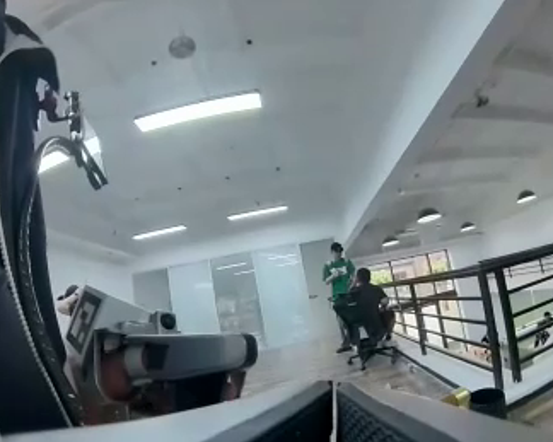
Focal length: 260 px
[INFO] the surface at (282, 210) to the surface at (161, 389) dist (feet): 20.5
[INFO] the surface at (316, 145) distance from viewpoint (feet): 15.1
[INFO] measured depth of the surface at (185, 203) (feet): 20.6
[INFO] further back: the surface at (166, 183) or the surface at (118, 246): surface at (118, 246)
